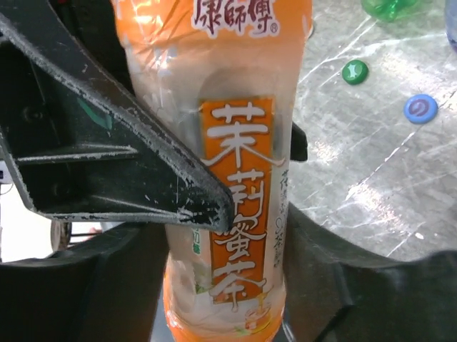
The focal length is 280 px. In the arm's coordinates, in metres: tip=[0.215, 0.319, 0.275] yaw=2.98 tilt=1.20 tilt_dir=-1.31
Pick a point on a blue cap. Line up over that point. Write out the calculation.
Blue cap: at (421, 107)
Spot straight below the gripper: (223, 204)
Error right in the picture: about 0.039 m
Error up in the picture: about 0.109 m
Picture right, in the arm's axes = (cos(yaw), sin(yaw)) = (cos(2.98), sin(2.98)) = (-0.987, 0.161)
Picture up, in the arm's axes = (-sin(yaw), cos(yaw)) = (-0.161, -0.987)
Move = error right * picture right + error up * picture up = 0.039 * (-0.987, 0.161) + 0.109 * (-0.161, -0.987) = (-0.056, -0.101) m
Goal = tip + move = (0.215, 0.319) + (-0.056, -0.101) = (0.159, 0.218) m
Distance to move = sqrt((-0.056)^2 + (-0.101)^2) = 0.115 m
Lined up before moving (within 0.02 m)? 0.115 >= 0.02, so no
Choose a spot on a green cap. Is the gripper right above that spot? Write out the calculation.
Green cap: at (355, 69)
Spot straight below the gripper: (223, 204)
Error right in the picture: about -0.027 m, ignoring height (the point only appears right of the landing spot because of the viewpoint)
Error up in the picture: about 0.176 m
Picture right, in the arm's axes = (cos(yaw), sin(yaw)) = (cos(2.98), sin(2.98)) = (-0.987, 0.161)
Picture up, in the arm's axes = (-sin(yaw), cos(yaw)) = (-0.161, -0.987)
Move = error right * picture right + error up * picture up = -0.027 * (-0.987, 0.161) + 0.176 * (-0.161, -0.987) = (-0.002, -0.178) m
Goal = tip + move = (0.215, 0.319) + (-0.002, -0.178) = (0.213, 0.141) m
Distance to move = sqrt((-0.002)^2 + (-0.178)^2) = 0.178 m
Lined up (within 0.02 m)? 0.178 >= 0.02, so no
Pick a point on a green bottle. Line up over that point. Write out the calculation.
Green bottle: at (384, 10)
Spot straight below the gripper: (223, 204)
Error right in the picture: about 0.017 m
Error up in the picture: about 0.226 m
Picture right, in the arm's axes = (cos(yaw), sin(yaw)) = (cos(2.98), sin(2.98)) = (-0.987, 0.161)
Picture up, in the arm's axes = (-sin(yaw), cos(yaw)) = (-0.161, -0.987)
Move = error right * picture right + error up * picture up = 0.017 * (-0.987, 0.161) + 0.226 * (-0.161, -0.987) = (-0.053, -0.220) m
Goal = tip + move = (0.215, 0.319) + (-0.053, -0.220) = (0.162, 0.099) m
Distance to move = sqrt((-0.053)^2 + (-0.220)^2) = 0.226 m
Lined up before moving (within 0.02 m)? 0.226 >= 0.02, so no
